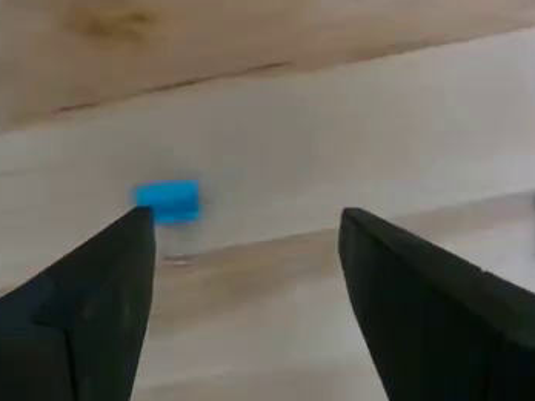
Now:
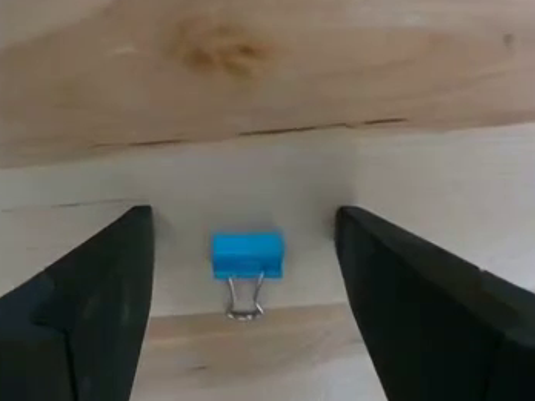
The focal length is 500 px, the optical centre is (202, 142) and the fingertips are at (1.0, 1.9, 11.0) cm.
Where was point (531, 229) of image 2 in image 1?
[414, 152]
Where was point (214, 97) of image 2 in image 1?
[117, 62]
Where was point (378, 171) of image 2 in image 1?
[270, 113]
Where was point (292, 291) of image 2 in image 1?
[216, 234]
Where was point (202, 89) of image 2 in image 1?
[105, 57]
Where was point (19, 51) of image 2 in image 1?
out of view
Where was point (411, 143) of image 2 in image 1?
[293, 84]
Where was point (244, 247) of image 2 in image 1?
[164, 195]
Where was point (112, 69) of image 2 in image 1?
[26, 47]
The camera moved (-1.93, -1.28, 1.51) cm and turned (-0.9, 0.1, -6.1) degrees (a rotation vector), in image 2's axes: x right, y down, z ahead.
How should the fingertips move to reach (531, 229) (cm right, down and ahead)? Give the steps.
Match in image 1: (414, 152)
Lens distortion: small
Without the rotation = (414, 152) rotated by (0.9, -0.1, 6.1) degrees = (411, 167)
Parallax in x = 411 - 531 = -120 px
Pixels from centre = 411 - 202 = 209 px
Depth = (focal length × move right - pixels from centre × move ahead) / parallax = (500 × (-1.93) - 209 × 1.51) / (-120) = (-965 - 315.59) / (-120) = -1280.59 / (-120) = 10.7 cm
Right of the camera = (x - centre x) × depth / focal length = (531 - 202) × 10.7 / 500 = 7.0 cm
Down from the camera = (y - centre y) × depth / focal length = (229 - 142) × 10.7 / 500 = 1.9 cm
From the fingertips = (right, down, depth) - fingertips = (7.0, 1.9, 10.7) - (1.0, 1.9, 11.0) = (6.0, 0.0, -0.3) cm
Would closing now pinch that exact spot? no
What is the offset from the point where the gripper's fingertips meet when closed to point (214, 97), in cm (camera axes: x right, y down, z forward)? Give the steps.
Match in image 1: (117, 62)
Lens distortion: small
Without the rotation = (117, 62) rotated by (0.9, -0.1, 6.1) degrees = (125, 45)
Parallax in x = 125 - 214 = -89 px
Pixels from centre = 125 - 202 = -77 px
Depth = (focal length × move right - pixels from centre × move ahead) / parallax = (500 × (-1.93) - (-77) × 1.51) / (-89) = (-965 - (-116.27)) / (-89) = -848.73 / (-89) = 9.5 cm
Right of the camera = (x - centre x) × depth / focal length = (214 - 202) × 9.5 / 500 = 0.2 cm
Down from the camera = (y - centre y) × depth / focal length = (97 - 142) × 9.5 / 500 = -0.9 cm
From the fingertips = (right, down, depth) - fingertips = (0.2, -0.9, 9.5) - (1.0, 1.9, 11.0) = (-0.8, -2.8, -1.5) cm
Would closing now pinch that exact spot? no
